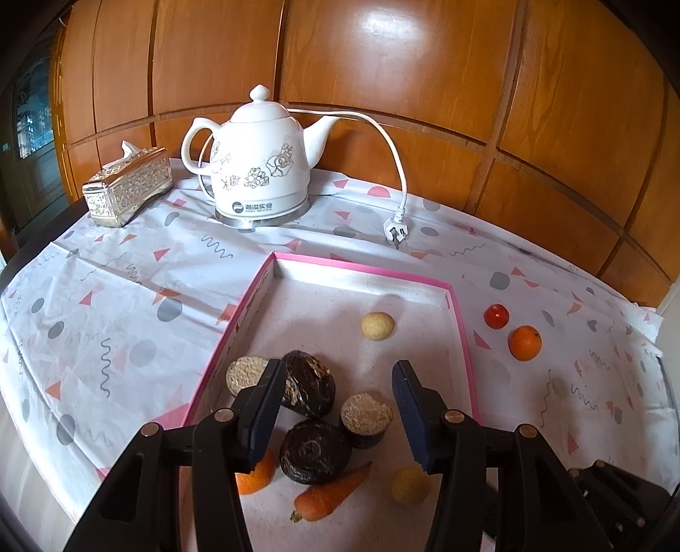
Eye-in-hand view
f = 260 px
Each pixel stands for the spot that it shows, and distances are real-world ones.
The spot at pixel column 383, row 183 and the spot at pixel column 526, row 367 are fifteen inches apart.
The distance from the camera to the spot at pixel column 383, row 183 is seventeen inches.
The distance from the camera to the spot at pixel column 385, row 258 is twelve inches.
